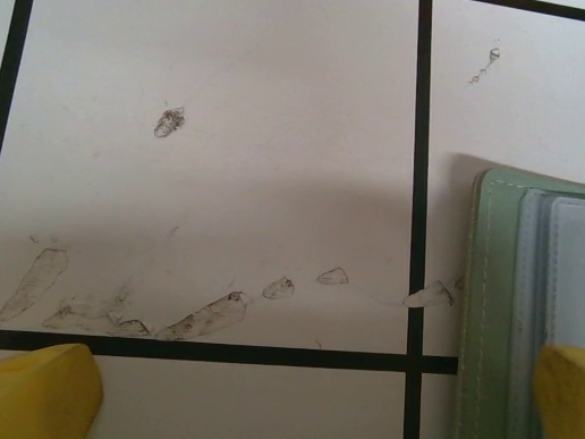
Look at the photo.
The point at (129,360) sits 98 mm from the camera.
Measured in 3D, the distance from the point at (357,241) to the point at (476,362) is 38 mm.
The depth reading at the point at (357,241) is 108 mm.
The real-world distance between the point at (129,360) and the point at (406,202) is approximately 73 mm.
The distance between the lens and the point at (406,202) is 111 mm.
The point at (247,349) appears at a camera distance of 101 mm.
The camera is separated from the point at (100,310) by 98 mm.
